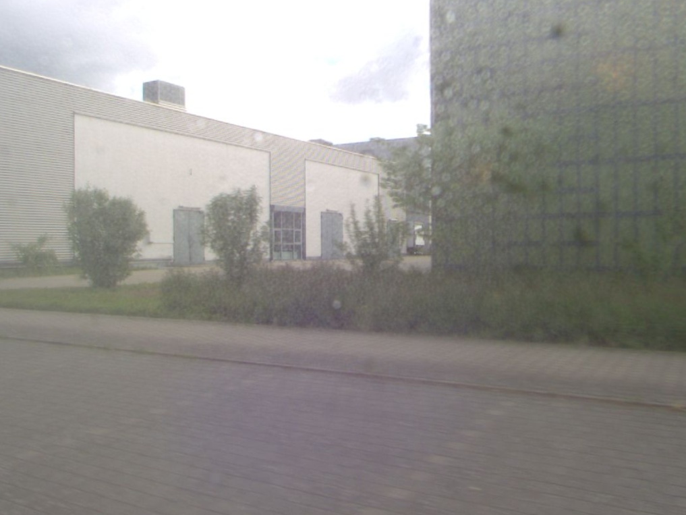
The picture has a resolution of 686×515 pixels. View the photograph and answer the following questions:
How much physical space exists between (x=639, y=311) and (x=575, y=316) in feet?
2.57

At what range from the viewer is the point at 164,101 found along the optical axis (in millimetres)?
37756

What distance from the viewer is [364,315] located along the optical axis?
1062 cm

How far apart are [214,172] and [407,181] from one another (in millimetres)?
29158

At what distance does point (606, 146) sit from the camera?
1525 cm

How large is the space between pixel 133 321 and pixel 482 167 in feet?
21.2

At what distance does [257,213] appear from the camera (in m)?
14.6

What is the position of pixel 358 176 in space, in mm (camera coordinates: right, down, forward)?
(1286, -6646, 56321)

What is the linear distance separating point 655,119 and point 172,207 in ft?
90.3

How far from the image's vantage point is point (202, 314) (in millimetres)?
12305

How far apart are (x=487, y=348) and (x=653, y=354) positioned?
6.27 feet

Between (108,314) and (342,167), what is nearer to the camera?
(108,314)

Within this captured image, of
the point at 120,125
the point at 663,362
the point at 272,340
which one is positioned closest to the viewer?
the point at 663,362

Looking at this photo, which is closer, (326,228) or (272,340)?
(272,340)

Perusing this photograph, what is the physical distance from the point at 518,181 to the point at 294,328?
14.6ft

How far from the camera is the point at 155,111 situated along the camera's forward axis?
35.4 metres

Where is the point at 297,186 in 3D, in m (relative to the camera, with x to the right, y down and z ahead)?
(-3.36, -4.98, 47.96)

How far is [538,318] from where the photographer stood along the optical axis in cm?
916

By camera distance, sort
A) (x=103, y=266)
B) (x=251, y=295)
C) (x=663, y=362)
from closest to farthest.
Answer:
(x=663, y=362)
(x=251, y=295)
(x=103, y=266)

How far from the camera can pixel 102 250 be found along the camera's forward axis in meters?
18.1

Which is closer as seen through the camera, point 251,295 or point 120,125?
point 251,295

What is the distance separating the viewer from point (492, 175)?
38.6 feet

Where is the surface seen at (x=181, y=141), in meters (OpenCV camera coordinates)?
(-9.28, -6.39, 37.34)
